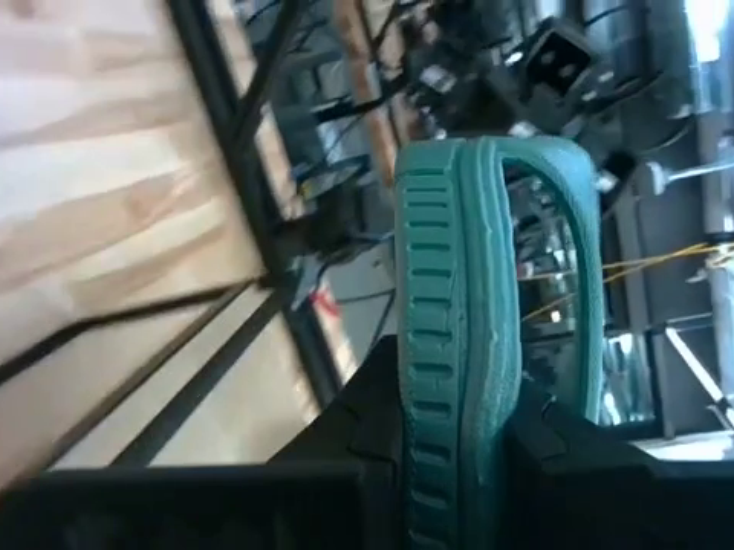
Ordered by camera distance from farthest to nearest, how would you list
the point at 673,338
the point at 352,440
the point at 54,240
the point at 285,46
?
1. the point at 673,338
2. the point at 285,46
3. the point at 54,240
4. the point at 352,440

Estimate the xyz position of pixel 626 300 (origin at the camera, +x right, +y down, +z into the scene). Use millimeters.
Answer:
(2552, 247, 4764)

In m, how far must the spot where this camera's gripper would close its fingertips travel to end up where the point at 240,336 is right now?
0.160

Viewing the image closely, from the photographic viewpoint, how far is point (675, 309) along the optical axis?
15.212ft

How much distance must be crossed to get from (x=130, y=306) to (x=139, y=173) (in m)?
0.130

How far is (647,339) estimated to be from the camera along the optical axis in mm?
4788

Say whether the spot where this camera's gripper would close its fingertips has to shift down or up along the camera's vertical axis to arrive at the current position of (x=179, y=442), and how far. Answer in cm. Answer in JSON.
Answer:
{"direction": "down", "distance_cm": 13.0}

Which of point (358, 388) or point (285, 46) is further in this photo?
point (285, 46)

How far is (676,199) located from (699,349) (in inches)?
55.12

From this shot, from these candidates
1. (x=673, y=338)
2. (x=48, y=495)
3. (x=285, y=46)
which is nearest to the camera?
(x=48, y=495)

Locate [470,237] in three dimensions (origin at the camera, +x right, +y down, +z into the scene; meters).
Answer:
(0.017, -0.006, 0.081)

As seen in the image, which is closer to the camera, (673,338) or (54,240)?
(54,240)

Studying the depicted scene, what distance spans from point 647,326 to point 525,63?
17.006ft

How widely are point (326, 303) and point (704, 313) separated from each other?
498.2 cm

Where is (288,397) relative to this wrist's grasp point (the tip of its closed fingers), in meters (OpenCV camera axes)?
(-0.117, 0.141, 0.543)

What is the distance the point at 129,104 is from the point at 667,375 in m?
5.274

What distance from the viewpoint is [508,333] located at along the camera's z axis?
7.6 cm

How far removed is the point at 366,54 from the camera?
155.8 cm

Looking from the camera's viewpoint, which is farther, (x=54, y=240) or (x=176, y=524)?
(x=54, y=240)

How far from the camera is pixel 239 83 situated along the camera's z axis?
66.0 centimetres

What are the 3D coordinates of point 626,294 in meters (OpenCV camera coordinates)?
(2.543, 0.187, 4.748)

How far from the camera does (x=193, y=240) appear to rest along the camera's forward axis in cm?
53.0

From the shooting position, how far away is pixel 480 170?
0.278 feet

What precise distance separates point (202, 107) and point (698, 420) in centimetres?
544.4

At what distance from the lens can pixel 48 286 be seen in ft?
1.181

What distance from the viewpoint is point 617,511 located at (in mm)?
43

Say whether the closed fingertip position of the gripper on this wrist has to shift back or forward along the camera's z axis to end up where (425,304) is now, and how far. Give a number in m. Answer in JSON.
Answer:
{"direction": "back", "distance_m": 0.028}
